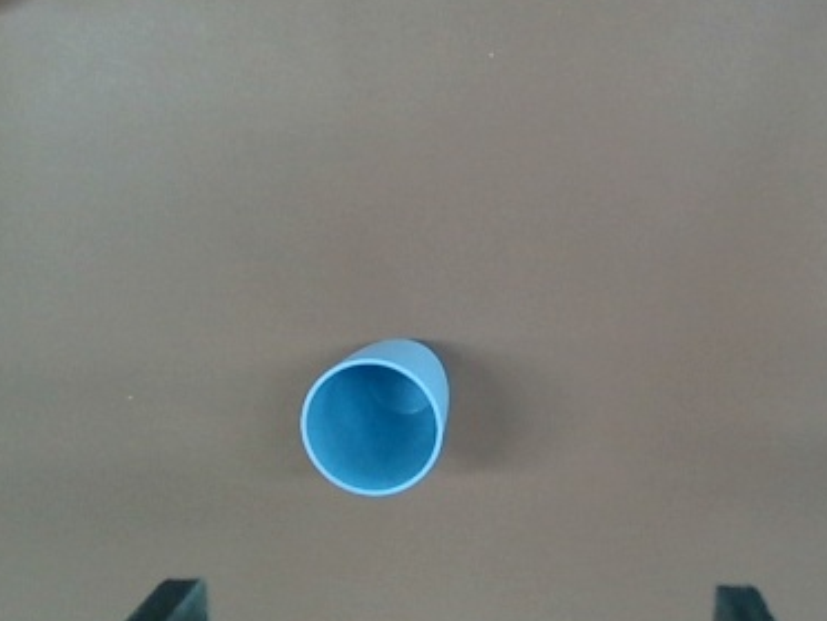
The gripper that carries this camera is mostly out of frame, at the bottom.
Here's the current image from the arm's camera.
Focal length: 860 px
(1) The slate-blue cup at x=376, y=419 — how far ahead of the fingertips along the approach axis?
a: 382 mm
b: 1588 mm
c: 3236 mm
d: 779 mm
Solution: a
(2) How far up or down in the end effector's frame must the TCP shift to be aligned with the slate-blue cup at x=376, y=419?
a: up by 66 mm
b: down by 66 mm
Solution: b
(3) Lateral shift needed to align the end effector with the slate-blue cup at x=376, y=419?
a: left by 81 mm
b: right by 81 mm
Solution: a
